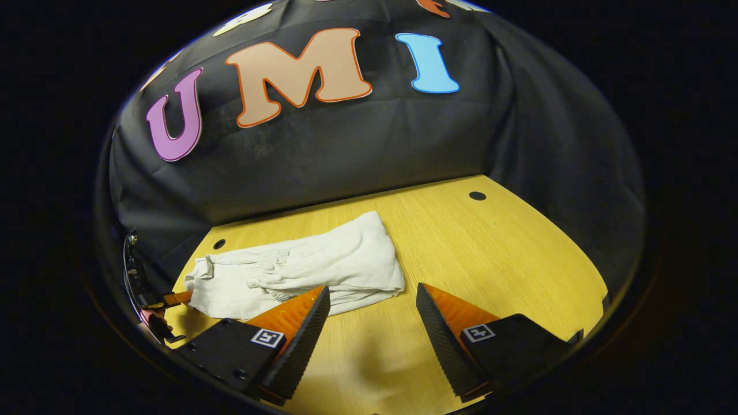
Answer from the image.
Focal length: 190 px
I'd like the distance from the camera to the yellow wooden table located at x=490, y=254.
approximately 31.6 cm

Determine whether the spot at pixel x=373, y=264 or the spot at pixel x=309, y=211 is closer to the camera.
the spot at pixel x=373, y=264

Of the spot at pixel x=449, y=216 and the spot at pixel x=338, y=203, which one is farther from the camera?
the spot at pixel x=338, y=203

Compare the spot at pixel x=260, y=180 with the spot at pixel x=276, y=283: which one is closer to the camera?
the spot at pixel x=276, y=283

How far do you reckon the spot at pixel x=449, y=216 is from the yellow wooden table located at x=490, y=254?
approximately 16.2 cm

